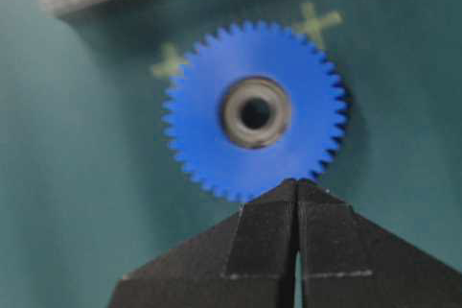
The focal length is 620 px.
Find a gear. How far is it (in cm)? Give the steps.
Position in the image: (201, 124)
Edge pixels: (167, 136), (342, 79)
Apparent span = √((342 - 167)² + (136 - 79)²) = 184 px
True span ≈ 8.6 cm
Depth = focal length × true span / apparent span = 620 × 8.6 / 184 = 29.0 cm
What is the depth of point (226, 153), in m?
0.287
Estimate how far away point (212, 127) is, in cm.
28.8
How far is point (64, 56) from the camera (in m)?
0.314
